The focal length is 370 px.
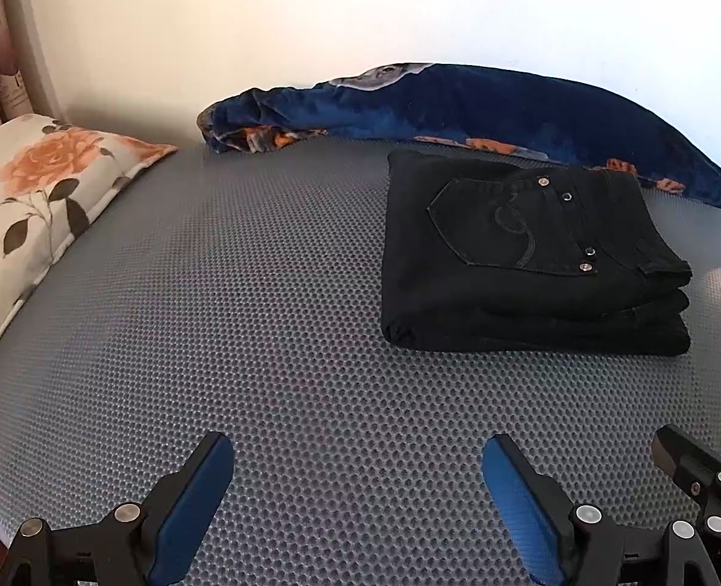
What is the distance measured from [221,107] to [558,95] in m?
0.466

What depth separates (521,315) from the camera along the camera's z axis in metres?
0.238

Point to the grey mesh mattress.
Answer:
[264, 349]

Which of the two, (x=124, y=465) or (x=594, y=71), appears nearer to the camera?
(x=124, y=465)

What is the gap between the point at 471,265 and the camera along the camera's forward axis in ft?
0.838

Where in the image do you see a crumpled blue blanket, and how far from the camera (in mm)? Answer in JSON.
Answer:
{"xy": [475, 108], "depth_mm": 410}

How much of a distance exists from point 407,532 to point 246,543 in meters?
0.089

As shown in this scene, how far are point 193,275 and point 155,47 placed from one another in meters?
0.546

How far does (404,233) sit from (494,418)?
0.476 feet

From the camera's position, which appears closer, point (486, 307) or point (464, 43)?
point (486, 307)

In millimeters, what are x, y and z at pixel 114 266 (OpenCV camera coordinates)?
(-275, -38, 354)

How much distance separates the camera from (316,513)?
17.6cm

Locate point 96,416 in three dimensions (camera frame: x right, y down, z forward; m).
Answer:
(-0.206, 0.089, 0.225)

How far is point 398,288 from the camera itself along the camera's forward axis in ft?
0.821

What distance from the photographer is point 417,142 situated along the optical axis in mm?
474

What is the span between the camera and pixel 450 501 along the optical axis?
0.178m

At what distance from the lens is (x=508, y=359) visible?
24.0 cm

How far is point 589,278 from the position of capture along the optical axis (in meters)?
0.234
